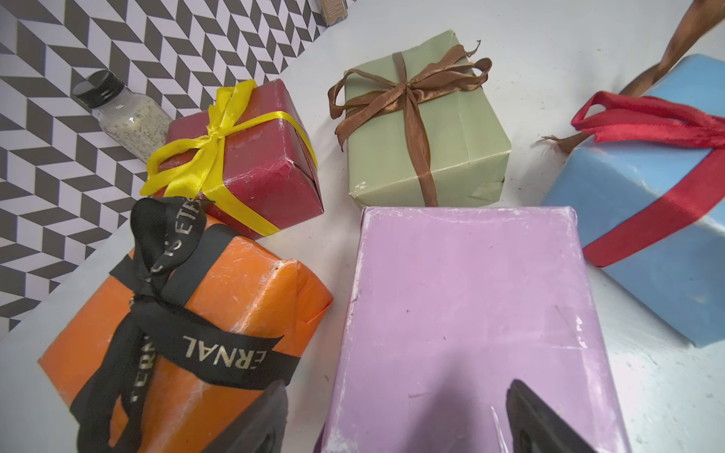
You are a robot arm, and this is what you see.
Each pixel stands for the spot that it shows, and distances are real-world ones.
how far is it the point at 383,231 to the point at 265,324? Just about 3.7 inches.
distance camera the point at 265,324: That's 6.3 inches.
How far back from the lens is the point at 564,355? That's 4.6 inches.
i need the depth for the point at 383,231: Depth: 6.4 inches.
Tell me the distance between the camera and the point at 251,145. Maybe 9.1 inches.
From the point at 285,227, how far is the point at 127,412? Close to 7.0 inches.
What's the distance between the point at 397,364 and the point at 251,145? It comes to 8.4 inches.
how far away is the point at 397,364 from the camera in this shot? Looks like 5.0 inches.
